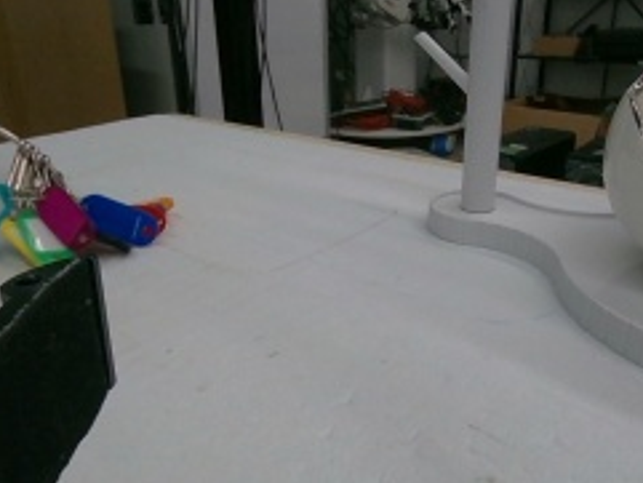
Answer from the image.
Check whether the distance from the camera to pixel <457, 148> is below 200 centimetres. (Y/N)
N
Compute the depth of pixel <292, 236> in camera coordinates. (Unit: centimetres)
Looks like 35.4 centimetres.
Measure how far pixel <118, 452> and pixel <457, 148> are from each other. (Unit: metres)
Roughly 2.990 metres.
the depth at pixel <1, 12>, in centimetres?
Somewhere near 173.3 centimetres.
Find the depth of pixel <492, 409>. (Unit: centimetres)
Around 19.8 centimetres.
